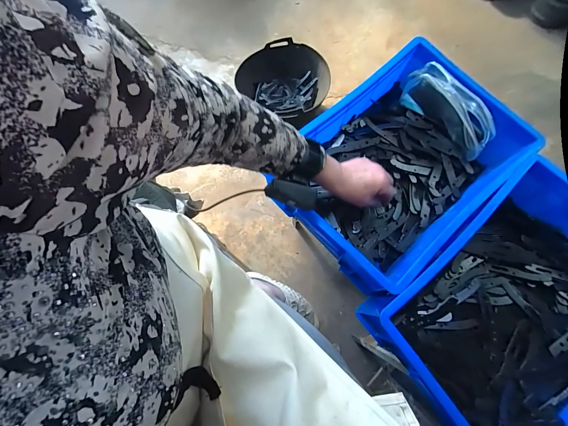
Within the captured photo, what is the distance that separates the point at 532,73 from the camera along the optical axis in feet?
4.604

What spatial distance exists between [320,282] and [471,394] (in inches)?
30.43

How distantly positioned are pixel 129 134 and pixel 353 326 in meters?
1.150

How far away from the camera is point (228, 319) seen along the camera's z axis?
13.54 inches

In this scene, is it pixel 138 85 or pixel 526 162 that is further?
pixel 526 162

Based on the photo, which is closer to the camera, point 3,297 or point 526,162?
point 3,297

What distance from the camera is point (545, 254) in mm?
495

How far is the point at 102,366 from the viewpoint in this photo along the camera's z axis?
14.4 cm

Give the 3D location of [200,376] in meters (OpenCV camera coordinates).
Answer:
(-0.095, 0.187, 0.324)

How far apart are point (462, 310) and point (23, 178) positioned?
567mm

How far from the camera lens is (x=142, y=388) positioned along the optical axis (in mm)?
163

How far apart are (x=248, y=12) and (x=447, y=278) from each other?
185.8cm

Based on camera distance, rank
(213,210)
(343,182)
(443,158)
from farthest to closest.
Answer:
(213,210) > (443,158) > (343,182)

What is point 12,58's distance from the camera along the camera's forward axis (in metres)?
0.082

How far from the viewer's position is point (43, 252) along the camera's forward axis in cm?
11.3

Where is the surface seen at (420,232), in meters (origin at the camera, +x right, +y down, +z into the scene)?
(0.259, 0.037, 0.540)

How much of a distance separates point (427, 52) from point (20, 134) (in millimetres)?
644

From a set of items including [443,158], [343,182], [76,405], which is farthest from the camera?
[443,158]

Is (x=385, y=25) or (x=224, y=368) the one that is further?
(x=385, y=25)

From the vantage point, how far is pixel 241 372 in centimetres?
32.3

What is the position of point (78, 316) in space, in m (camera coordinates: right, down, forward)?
(-0.096, 0.048, 0.132)

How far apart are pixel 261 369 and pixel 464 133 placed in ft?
1.743

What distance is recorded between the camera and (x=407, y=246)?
1.763 ft
